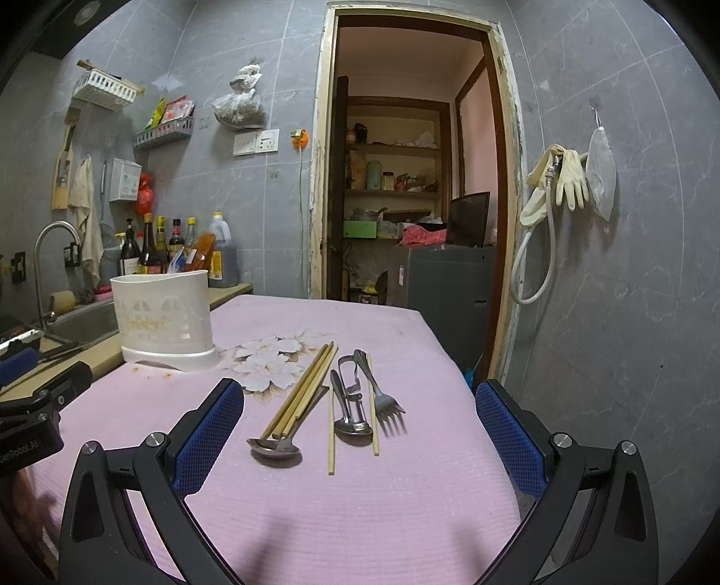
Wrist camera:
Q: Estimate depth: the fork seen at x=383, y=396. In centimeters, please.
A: 28.4 cm or so.
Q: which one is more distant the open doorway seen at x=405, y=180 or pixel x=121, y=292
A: The open doorway seen at x=405, y=180 sits farther back.
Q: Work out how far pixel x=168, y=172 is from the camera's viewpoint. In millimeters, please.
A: Around 836 mm.
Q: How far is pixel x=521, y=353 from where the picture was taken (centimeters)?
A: Estimated at 92.6 cm.
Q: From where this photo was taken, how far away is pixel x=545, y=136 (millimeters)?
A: It's 728 mm away.
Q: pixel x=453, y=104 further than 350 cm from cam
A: nope
